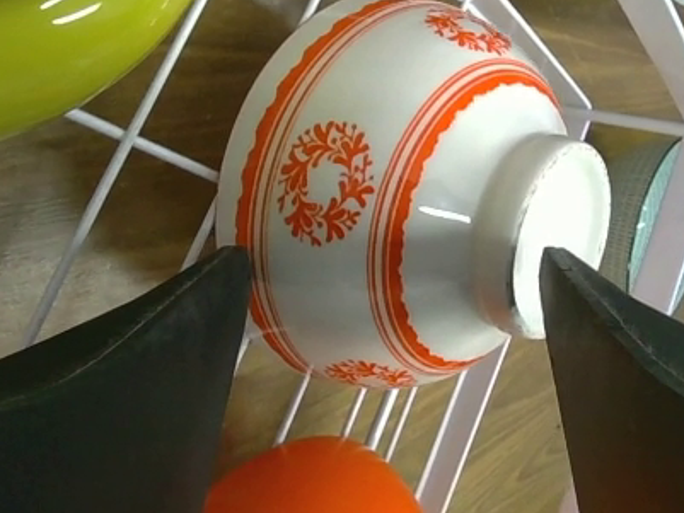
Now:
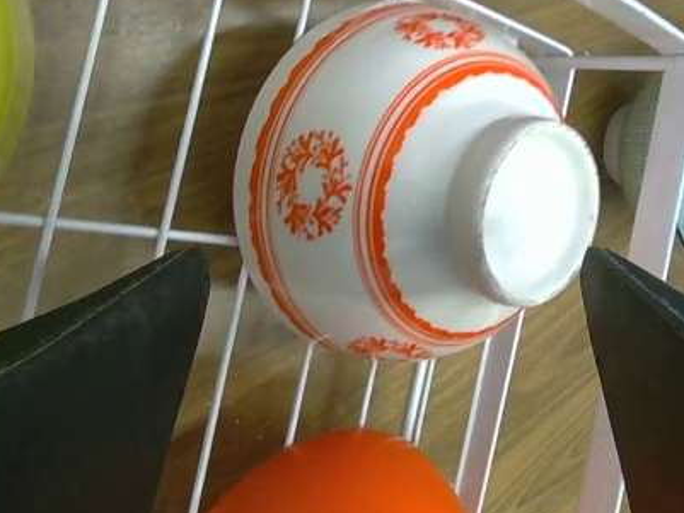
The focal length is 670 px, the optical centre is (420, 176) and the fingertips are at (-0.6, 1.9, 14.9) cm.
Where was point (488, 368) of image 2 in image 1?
[462, 395]
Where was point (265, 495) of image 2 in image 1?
[256, 491]
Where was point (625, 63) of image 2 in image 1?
[642, 124]
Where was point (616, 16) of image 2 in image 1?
[668, 70]
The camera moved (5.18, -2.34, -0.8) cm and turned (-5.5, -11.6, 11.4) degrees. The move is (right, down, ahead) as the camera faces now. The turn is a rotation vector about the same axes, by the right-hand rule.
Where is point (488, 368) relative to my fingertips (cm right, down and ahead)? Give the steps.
In image 1: (462, 395)
Lens distortion: small
Corrected for the turn = (462, 395) rotated by (5.5, 11.6, -11.4) degrees = (636, 307)
Disparity in x = 636 - 488 = 148 px
Pixels from centre = 636 - 420 = 216 px
Depth = (focal length * move right - pixels from centre * move ahead) / disparity = (670 * 5.18 - 216 * (-0.8)) / 148 = (3470.6 - (-172.8)) / 148 = 3643.4 / 148 = 24.6 cm
Right of the camera = (x - centre x) * depth / focal length = (488 - 420) * 24.6 / 670 = 2.5 cm
Down from the camera = (y - centre y) * depth / focal length = (368 - 176) * 24.6 / 670 = 7.0 cm
Offset = (right, down, depth) - fingertips = (2.5, 7.0, 24.6) - (-0.6, 1.9, 14.9) = (3.1, 5.1, 9.7) cm
If I closed now, would that point be between the fingertips? no
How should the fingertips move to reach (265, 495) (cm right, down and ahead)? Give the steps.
In image 1: (256, 491)
Lens distortion: small
Corrected for the turn = (256, 491) rotated by (5.5, 11.6, -11.4) degrees = (453, 422)
Disparity in x = 453 - 265 = 188 px
Pixels from centre = 453 - 420 = 33 px
Depth = (focal length * move right - pixels from centre * move ahead) / disparity = (670 * 5.18 - 33 * (-0.8)) / 188 = (3470.6 - (-26.4)) / 188 = 3497 / 188 = 18.6 cm
Right of the camera = (x - centre x) * depth / focal length = (265 - 420) * 18.6 / 670 = -4.3 cm
Down from the camera = (y - centre y) * depth / focal length = (495 - 176) * 18.6 / 670 = 8.9 cm
Offset = (right, down, depth) - fingertips = (-4.3, 8.9, 18.6) - (-0.6, 1.9, 14.9) = (-3.7, 7.0, 3.7) cm
If I closed now, would that point be between the fingertips? no
